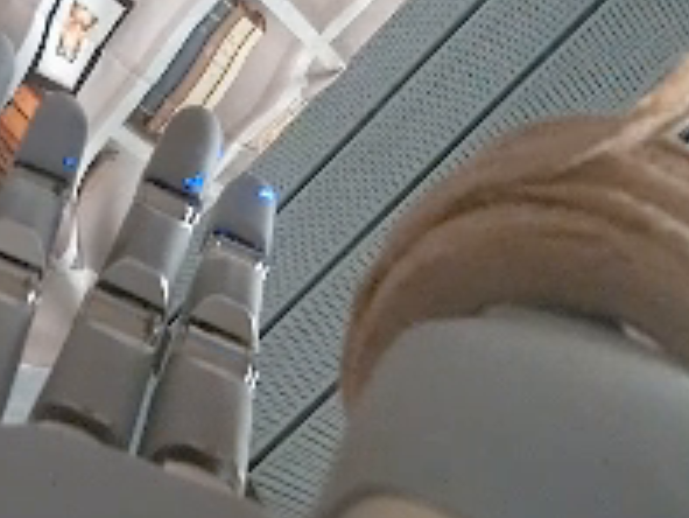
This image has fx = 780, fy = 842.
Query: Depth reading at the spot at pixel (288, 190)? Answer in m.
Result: 1.76 m
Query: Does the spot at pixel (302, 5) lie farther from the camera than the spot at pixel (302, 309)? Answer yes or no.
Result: No
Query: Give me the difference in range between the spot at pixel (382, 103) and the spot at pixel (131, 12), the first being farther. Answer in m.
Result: 1.01 m
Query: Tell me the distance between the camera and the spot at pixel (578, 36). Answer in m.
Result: 1.58 m
